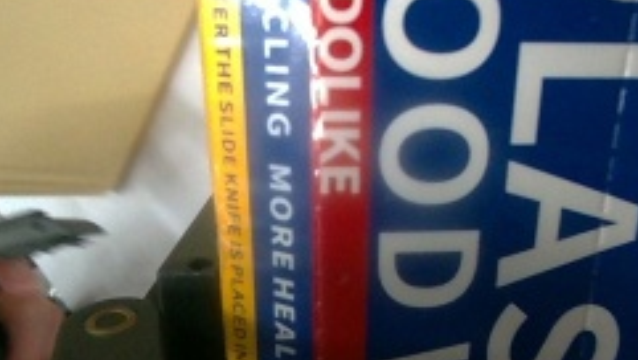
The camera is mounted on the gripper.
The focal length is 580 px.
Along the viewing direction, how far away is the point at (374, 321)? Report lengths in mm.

roughly 68 mm

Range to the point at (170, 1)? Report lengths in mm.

roughly 317 mm

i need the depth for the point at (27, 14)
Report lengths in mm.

roughly 267 mm

